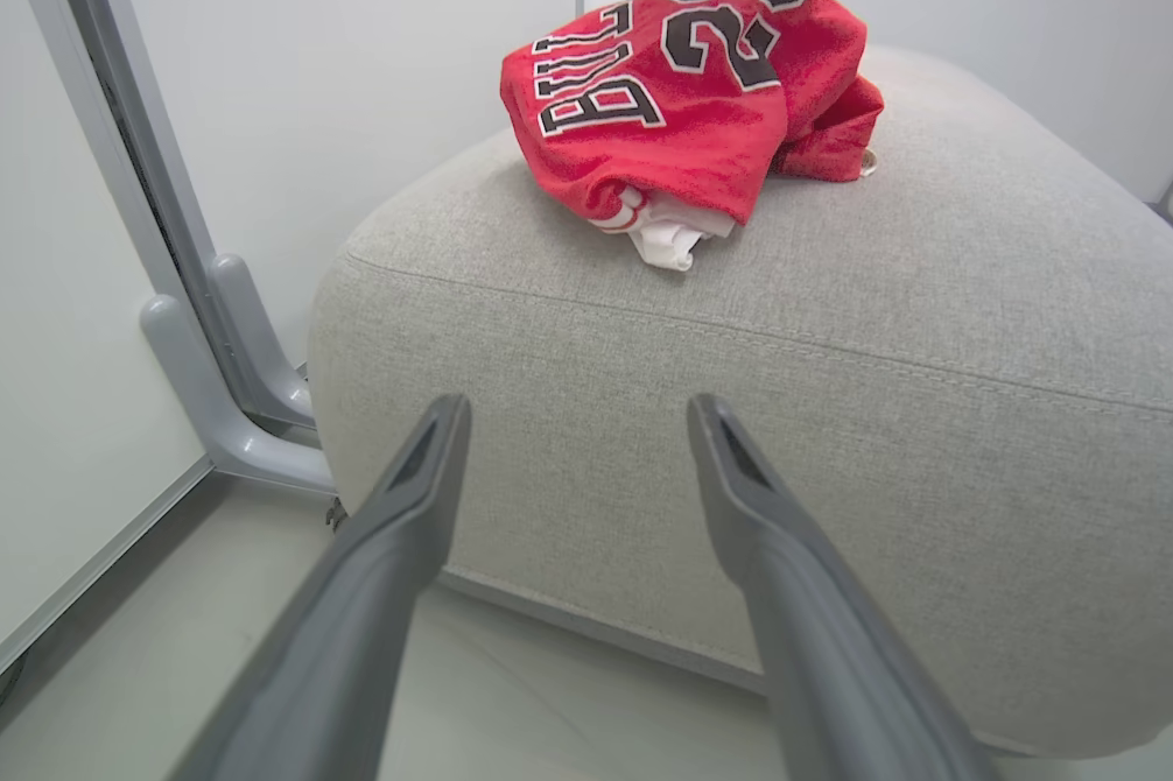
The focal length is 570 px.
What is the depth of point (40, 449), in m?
0.41
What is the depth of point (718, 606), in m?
0.32
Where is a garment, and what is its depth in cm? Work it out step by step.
Position in the image: (693, 89)
Edge pixels: (545, 188), (863, 24)
Size in pixels = √((863 - 545)² + (188 - 24)²) = 358 px
Physical size ≈ 18.7 cm
Depth = focal length × physical size / size in pixels = 570 × 18.7 / 358 = 29.8 cm
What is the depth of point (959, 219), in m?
0.30
